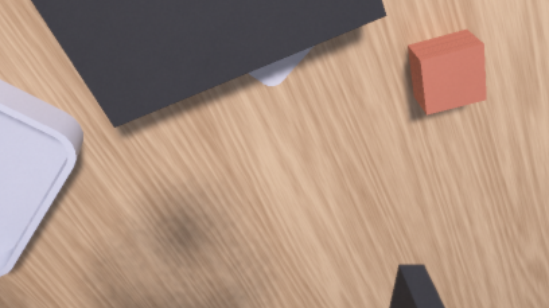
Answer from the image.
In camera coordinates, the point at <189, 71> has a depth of 0.375 m.
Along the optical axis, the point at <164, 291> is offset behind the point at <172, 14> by 0.224 m.
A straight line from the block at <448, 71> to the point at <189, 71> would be 0.200 m long.
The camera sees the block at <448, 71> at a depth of 0.419 m.
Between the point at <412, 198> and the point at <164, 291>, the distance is 0.278 m.
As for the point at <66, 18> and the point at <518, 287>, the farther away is the point at <518, 287>.
